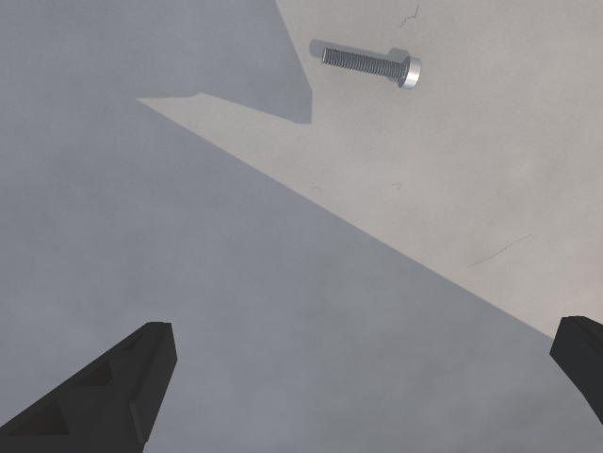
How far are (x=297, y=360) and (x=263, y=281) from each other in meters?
0.056

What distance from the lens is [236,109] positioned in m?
0.157

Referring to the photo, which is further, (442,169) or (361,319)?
(361,319)

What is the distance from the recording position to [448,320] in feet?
0.688

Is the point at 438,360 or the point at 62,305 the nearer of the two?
the point at 62,305

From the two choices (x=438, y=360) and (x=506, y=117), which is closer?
(x=506, y=117)

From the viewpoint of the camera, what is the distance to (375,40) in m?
0.148

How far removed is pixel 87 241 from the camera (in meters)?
0.180

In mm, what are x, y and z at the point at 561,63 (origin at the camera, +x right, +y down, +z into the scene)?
(103, -64, 155)

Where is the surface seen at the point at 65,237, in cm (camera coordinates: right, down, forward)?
(-10.8, 0.5, 17.8)

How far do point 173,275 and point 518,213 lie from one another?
0.166m

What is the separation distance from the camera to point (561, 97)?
0.161 metres

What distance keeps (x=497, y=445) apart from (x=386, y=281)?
0.158 m

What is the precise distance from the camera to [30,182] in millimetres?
167

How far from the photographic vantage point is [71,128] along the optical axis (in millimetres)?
158

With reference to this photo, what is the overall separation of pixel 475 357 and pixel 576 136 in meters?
0.127

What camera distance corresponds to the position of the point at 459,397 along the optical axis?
23.7 cm
